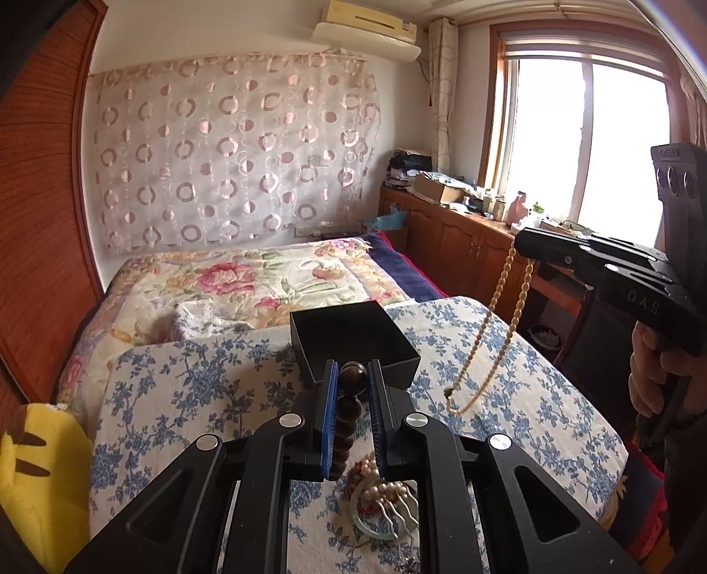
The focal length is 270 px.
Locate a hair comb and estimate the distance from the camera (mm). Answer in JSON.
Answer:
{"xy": [397, 512], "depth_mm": 196}

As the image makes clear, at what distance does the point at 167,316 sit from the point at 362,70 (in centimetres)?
220.2

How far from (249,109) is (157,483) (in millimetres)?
2141

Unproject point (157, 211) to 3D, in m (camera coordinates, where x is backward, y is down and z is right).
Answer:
(-1.554, -0.662, -1.455)

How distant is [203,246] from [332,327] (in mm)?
1926

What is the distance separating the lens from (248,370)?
13.22 inches

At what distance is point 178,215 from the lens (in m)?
1.655

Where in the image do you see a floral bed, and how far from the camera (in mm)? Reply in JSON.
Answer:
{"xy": [248, 277], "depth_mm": 1125}

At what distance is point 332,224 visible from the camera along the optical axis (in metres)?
2.236

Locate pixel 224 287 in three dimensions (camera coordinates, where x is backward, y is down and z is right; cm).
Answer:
(-104.4, -5.5, -53.7)

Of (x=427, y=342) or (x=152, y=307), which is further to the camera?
(x=152, y=307)

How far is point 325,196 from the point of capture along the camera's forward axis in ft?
6.862

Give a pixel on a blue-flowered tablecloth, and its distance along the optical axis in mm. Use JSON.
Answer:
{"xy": [185, 389], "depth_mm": 289}

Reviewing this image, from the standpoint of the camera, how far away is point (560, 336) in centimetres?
136.6

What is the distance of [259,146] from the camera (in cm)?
168.1

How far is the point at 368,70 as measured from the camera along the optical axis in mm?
1618

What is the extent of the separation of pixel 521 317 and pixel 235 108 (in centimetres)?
232.2

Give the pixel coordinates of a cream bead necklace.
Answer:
(491, 322)

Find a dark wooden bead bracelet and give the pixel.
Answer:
[348, 410]

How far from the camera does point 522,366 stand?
380mm

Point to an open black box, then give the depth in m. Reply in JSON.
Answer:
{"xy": [353, 340], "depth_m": 0.397}

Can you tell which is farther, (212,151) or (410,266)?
(212,151)

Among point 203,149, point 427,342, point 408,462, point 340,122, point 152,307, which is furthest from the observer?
point 340,122
